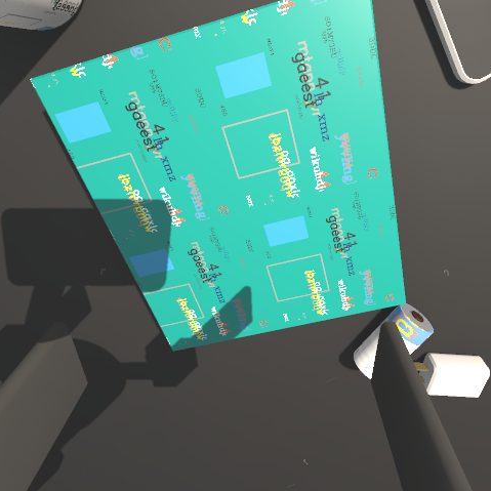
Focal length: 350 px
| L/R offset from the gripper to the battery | 9.6 centimetres right |
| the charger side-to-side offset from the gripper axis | 13.5 centimetres right |
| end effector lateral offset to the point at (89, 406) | 13.6 centimetres left |
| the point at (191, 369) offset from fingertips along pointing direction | 12.0 centimetres |
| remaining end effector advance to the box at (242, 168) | 8.4 centimetres |
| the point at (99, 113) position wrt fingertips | 5.9 centimetres left, then 5.0 centimetres up, then 8.5 centimetres forward |
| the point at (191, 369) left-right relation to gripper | Left |
